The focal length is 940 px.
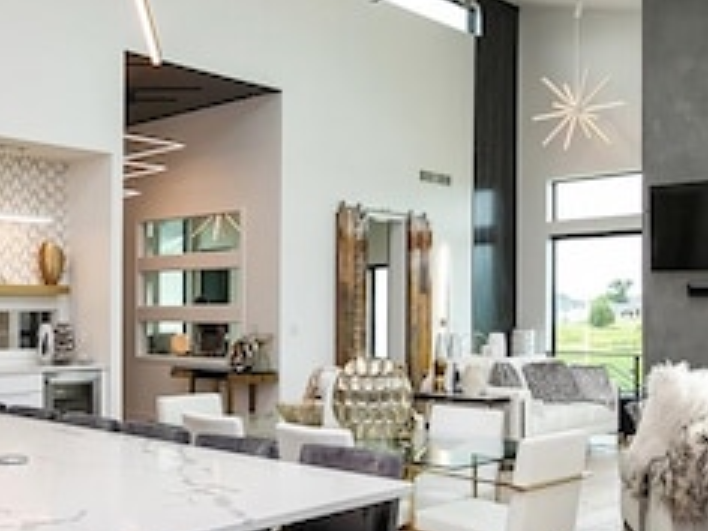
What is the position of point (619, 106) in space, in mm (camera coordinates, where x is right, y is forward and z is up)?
(2847, 11651, 1735)

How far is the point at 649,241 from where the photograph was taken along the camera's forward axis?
992 centimetres

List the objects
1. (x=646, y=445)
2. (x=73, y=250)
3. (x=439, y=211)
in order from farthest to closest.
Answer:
(x=439, y=211)
(x=73, y=250)
(x=646, y=445)

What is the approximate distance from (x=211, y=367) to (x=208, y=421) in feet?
16.0

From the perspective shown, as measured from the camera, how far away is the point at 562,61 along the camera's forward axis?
40.0 feet

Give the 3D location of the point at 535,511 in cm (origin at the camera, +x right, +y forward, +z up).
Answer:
(69, 391, -99)

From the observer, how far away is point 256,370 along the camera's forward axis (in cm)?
867

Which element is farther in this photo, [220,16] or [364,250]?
[364,250]

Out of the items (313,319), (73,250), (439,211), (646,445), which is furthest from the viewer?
(439,211)

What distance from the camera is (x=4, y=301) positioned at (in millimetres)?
7039

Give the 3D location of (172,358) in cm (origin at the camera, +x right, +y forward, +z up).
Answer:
(-186, 941, -95)

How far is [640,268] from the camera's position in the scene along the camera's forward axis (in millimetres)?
10791

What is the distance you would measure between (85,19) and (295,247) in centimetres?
292

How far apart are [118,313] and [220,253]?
2.04m

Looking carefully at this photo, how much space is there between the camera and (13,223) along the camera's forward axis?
721cm

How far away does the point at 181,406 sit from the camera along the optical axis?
489cm

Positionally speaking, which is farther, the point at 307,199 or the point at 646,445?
the point at 307,199

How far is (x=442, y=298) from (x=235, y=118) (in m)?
3.38

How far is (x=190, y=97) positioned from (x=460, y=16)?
12.8 feet

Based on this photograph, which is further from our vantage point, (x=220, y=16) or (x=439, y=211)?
(x=439, y=211)

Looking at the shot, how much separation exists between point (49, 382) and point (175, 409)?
8.43 feet

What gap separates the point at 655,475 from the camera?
461 cm

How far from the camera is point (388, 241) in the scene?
10.7 metres
